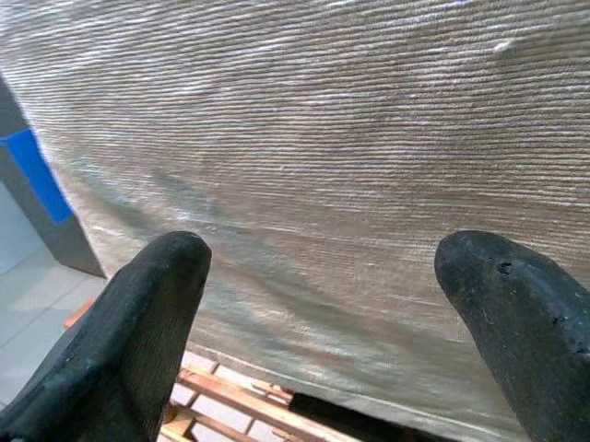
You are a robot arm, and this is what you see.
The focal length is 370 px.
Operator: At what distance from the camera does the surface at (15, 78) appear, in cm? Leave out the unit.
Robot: 18.6
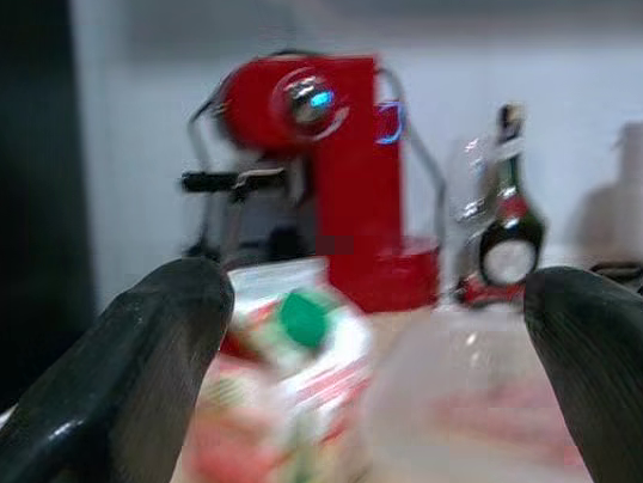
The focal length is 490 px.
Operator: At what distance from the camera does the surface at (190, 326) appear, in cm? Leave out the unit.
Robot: 7.9
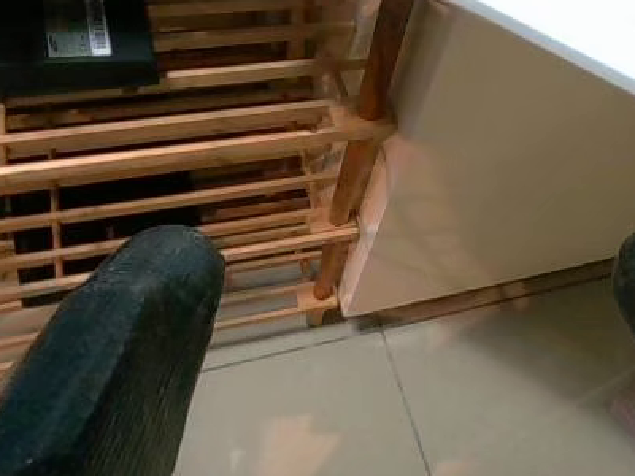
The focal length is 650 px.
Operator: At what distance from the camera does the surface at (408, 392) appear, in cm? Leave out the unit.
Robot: 89.3
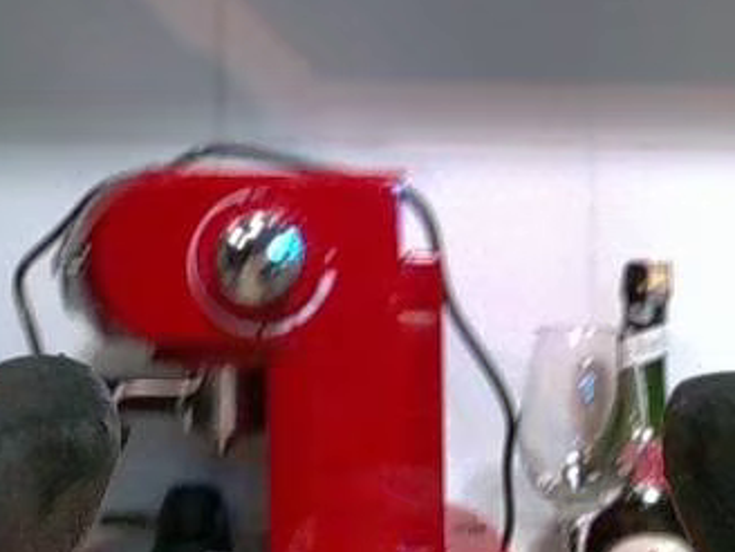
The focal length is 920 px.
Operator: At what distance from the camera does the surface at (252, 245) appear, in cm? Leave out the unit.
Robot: 47.5
